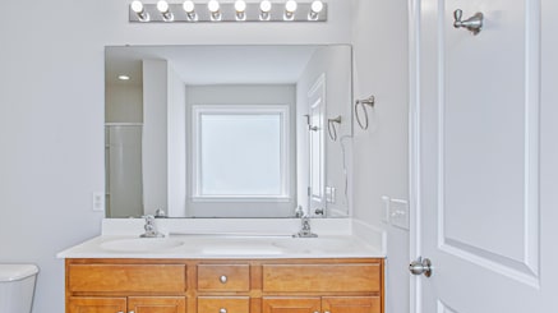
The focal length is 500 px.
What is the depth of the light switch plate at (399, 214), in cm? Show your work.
Opposite edges: (400, 198), (400, 228)
True span ≈ 11.4 cm
Apparent span = 228 − 198 = 30 px
Distance from the camera = focal length × true span ÷ apparent span = 500 × 11.4 ÷ 30 = 190.0 cm
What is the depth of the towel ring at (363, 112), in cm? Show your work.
Opposite edges: (372, 95), (363, 130)
True span ≈ 17.5 cm
Apparent span = √((372 − 363)² + (130 − 95)²) = 36 px
Distance from the camera = focal length × true span ÷ apparent span = 500 × 17.5 ÷ 36 = 243.1 cm
